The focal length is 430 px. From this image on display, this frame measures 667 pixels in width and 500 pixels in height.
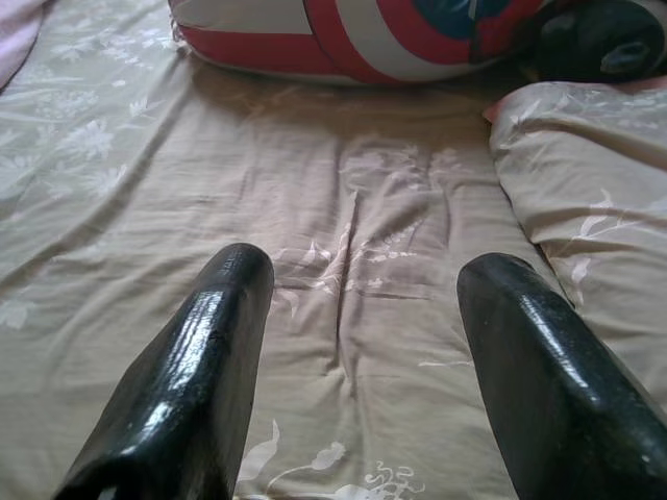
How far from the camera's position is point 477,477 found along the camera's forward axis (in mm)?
346

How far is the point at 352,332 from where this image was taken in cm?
43.4

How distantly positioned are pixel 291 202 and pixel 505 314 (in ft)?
1.597

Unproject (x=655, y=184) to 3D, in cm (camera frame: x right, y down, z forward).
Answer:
(33.9, -6.9, 43.9)

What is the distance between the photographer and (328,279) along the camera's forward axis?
473mm

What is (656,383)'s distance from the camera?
0.350 meters

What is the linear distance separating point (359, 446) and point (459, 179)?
39.6cm

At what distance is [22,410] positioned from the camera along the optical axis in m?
0.365

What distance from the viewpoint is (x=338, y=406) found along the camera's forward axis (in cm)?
38.0

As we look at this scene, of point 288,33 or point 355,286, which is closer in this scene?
point 355,286

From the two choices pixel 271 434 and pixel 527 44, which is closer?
pixel 271 434

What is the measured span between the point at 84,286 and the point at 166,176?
189 millimetres

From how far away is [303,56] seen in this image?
668 millimetres

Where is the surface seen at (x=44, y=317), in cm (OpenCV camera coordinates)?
(-29.7, 6.9, 42.3)

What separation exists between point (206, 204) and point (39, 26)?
599 mm

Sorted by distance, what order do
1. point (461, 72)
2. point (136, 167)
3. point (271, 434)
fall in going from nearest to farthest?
point (271, 434)
point (136, 167)
point (461, 72)

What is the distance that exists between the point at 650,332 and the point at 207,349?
429 millimetres

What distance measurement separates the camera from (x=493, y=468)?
1.153ft

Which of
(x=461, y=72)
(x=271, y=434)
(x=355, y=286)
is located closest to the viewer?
(x=271, y=434)

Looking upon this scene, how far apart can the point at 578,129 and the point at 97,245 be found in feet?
1.966

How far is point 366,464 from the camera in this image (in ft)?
1.148

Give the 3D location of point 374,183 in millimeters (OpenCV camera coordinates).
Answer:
(54, -92, 586)

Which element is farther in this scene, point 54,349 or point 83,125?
point 83,125
